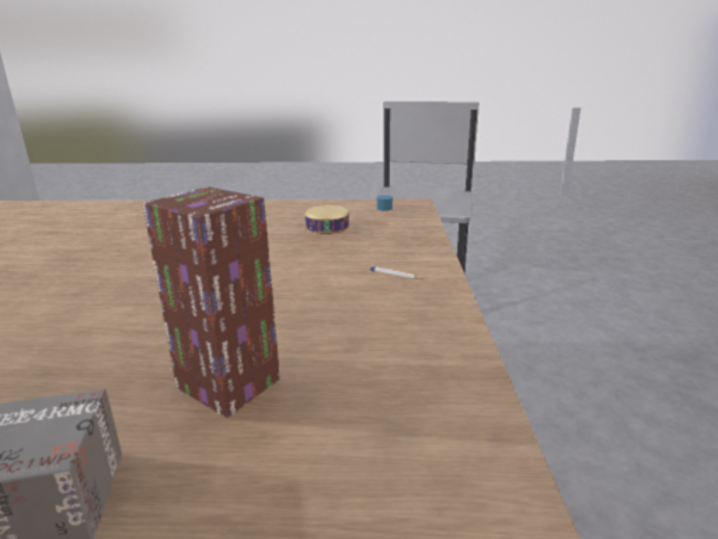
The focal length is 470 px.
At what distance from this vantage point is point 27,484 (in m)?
0.293

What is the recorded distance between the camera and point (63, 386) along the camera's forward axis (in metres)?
0.477

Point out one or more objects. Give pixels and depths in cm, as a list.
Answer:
- box (215,294): 38.5 cm
- can (327,219): 86.8 cm

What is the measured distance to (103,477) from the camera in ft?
1.145

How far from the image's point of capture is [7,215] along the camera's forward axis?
40.22 inches

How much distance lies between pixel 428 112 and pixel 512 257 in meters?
0.998

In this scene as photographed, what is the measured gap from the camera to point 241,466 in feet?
1.251

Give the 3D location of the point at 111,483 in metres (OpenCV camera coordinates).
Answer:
(-0.187, 0.160, 0.365)

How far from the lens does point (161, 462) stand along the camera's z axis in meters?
0.386

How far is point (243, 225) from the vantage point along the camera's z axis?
392 mm

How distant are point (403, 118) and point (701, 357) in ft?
4.877

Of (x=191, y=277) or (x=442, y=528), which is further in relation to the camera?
(x=191, y=277)

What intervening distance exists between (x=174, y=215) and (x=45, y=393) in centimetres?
24.8

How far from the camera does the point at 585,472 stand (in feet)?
4.117

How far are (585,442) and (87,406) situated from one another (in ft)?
4.458

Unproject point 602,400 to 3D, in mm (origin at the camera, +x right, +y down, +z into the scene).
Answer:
(771, 411, 1508)
